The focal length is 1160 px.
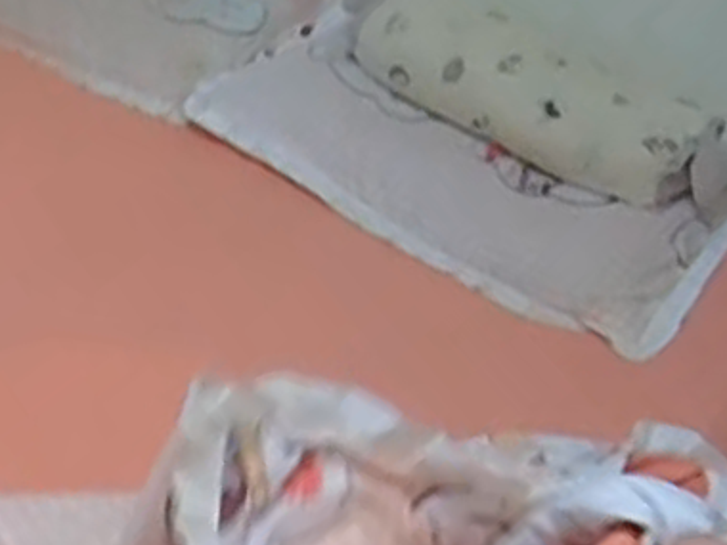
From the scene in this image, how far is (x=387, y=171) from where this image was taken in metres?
1.664

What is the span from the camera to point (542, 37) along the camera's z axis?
5.605 ft

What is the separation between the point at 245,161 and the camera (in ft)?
5.535

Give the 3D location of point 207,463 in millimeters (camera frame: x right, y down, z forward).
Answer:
(-108, 130, 811)

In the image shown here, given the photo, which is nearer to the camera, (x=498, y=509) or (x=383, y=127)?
(x=498, y=509)

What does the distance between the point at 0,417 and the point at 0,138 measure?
0.409 metres

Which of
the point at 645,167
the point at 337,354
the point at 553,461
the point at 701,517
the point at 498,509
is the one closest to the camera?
the point at 701,517

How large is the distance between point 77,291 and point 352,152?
45.6 cm

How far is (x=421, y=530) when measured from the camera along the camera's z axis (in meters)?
0.898

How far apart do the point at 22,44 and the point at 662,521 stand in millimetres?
1567

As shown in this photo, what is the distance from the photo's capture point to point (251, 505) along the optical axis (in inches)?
32.33

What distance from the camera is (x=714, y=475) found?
49.03 inches

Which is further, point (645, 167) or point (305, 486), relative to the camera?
point (645, 167)

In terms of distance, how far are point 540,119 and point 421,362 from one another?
39.7 centimetres

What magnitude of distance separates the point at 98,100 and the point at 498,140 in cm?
61.0

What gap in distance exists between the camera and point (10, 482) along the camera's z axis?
1.677 metres

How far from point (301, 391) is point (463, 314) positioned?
0.908 m

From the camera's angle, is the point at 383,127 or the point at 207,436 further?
the point at 383,127

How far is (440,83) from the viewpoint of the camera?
68.36 inches

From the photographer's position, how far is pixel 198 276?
172.8 cm

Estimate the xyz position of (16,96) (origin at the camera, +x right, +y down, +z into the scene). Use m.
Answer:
(-0.542, -0.273, 1.765)

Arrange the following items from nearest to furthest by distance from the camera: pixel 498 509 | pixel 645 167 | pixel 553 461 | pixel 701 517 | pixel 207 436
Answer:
pixel 701 517
pixel 207 436
pixel 498 509
pixel 553 461
pixel 645 167

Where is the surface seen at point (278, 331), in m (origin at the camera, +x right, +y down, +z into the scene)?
(-0.128, 0.086, 1.749)
